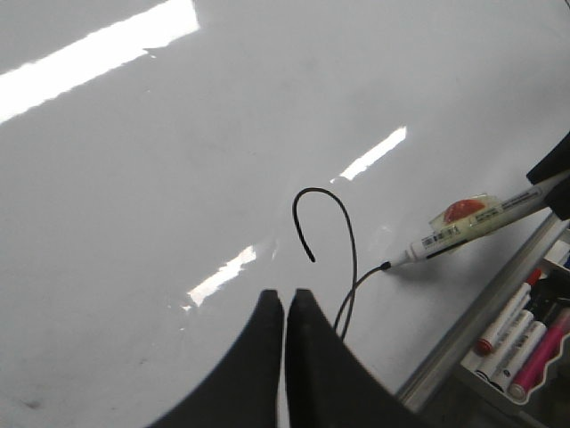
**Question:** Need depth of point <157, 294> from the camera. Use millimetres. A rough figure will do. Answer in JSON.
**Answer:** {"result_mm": 232}

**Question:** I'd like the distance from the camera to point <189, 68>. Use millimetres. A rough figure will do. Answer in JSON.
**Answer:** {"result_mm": 273}

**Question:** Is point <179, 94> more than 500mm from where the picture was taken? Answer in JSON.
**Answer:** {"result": false}

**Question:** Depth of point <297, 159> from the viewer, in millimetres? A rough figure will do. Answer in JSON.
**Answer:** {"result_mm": 291}

